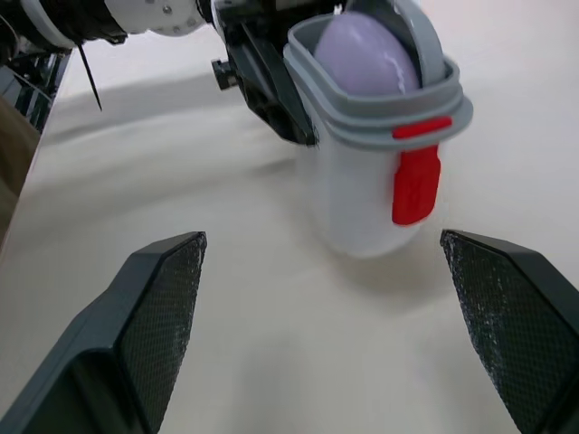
Please tell me whether point x=418, y=213 or point x=406, y=135 is farther from the camera.
Point x=418, y=213

Please tell me whether point x=403, y=213 or point x=548, y=393 is farther from the camera.
Point x=403, y=213

Please tell me whether point x=306, y=117 or point x=327, y=256 is farther from the camera.
Point x=327, y=256

Tell me the distance from the viewpoint to point x=30, y=215. Round it.
Around 25 centimeters

So how far is point x=327, y=256 from point x=403, y=213? Round it.
Around 6 centimeters

